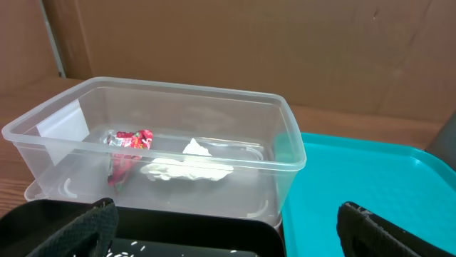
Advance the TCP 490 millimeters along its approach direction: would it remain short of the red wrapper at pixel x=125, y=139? No.
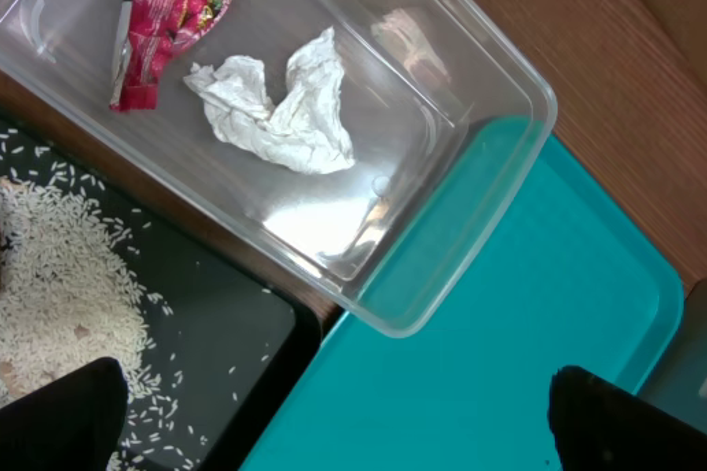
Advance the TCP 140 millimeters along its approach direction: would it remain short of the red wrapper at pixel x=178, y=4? Yes.
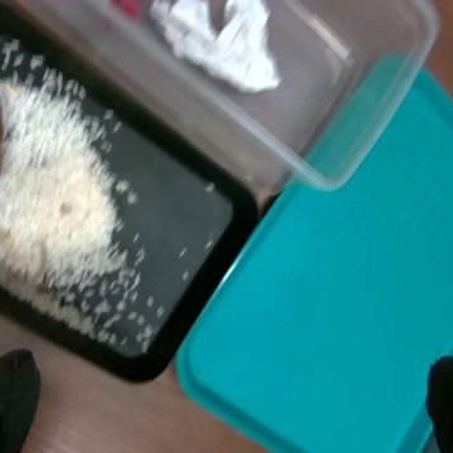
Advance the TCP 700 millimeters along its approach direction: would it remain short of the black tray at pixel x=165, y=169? No.
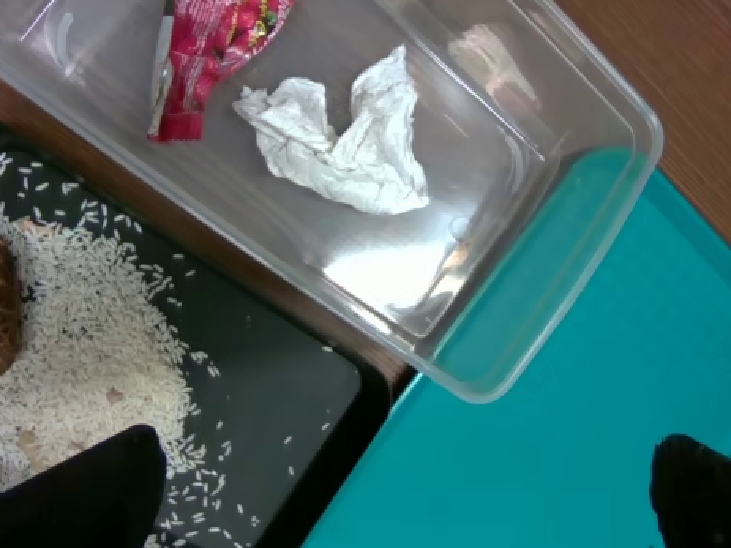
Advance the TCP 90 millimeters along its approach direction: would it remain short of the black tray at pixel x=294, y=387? Yes.
